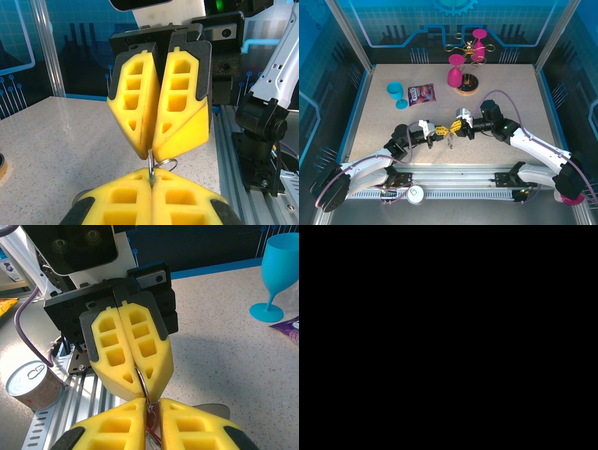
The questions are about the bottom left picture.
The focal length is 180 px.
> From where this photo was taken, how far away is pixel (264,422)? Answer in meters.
0.282 m
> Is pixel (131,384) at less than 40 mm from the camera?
No
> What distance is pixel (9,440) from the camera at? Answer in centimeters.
32.1 cm
